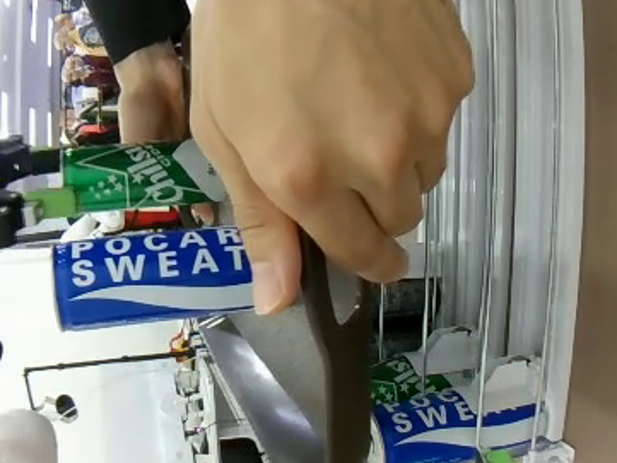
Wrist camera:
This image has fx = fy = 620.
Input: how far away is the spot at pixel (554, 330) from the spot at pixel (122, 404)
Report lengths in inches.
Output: roughly 108.7 inches
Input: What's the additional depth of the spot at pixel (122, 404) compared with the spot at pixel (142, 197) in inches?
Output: roughly 93.4 inches
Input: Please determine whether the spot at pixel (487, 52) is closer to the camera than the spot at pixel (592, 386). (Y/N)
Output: N
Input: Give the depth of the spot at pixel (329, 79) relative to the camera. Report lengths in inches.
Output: roughly 8.1 inches
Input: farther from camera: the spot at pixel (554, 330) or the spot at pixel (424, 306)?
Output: the spot at pixel (424, 306)
